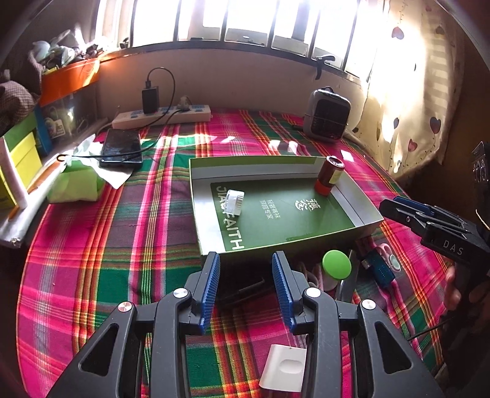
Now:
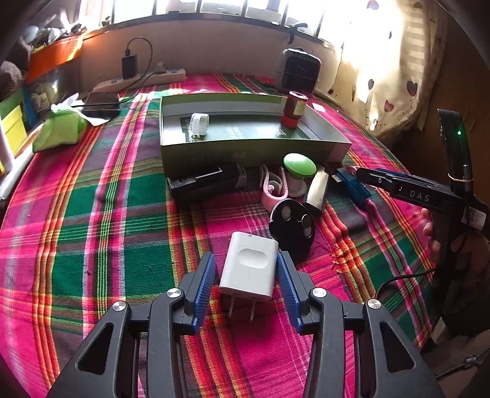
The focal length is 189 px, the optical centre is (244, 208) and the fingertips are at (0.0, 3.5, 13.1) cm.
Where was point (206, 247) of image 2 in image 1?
[248, 350]
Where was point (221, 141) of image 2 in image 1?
[261, 248]
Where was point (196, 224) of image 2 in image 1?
[238, 328]
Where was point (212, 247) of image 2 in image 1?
[253, 350]
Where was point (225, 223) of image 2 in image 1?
[265, 326]
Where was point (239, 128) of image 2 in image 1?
[274, 202]
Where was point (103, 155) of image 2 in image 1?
[129, 228]
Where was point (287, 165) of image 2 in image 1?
[325, 268]
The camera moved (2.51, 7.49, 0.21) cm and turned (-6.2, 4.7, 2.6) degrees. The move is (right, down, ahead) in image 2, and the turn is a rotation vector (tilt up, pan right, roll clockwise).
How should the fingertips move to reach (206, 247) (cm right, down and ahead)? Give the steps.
Same point in image 1: (248, 350)
Lens distortion: too large to triangulate
Depth ≈ 13.5 cm
Right of the camera = (x - centre x) · depth / focal length = (206 - 244) · 13.5 / 189 = -2.7 cm
Down from the camera = (y - centre y) · depth / focal length = (247 - 208) · 13.5 / 189 = 2.8 cm
Offset = (right, down, depth) - fingertips = (-2.7, 2.8, 13.5) - (0.0, 3.5, 13.1) = (-2.7, -0.7, 0.4) cm
If I closed now, would that point be between the fingertips? maybe
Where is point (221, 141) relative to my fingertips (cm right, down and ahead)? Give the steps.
Same point in image 1: (261, 248)
Lens distortion: small
Corrected for the turn = (261, 248) rotated by (6.2, -4.7, -2.6) degrees = (247, 226)
Shift in y = 226 - 141 = 85 px
Pixels from centre = 226 - 208 = 18 px
Depth = (focal length · move down - pixels from centre · move ahead) / shift = (189 · 7.49 - 18 · 0.21) / 85 = (1415.61 - 3.78) / 85 = 1411.83 / 85 = 16.6 cm
Right of the camera ≈ -2.1 cm
Down from the camera ≈ -6.2 cm
Offset = (right, down, depth) - fingertips = (-2.1, -6.2, 16.6) - (0.0, 3.5, 13.1) = (-2.1, -9.7, 3.5) cm
If I closed now, would that point be between the fingertips? no
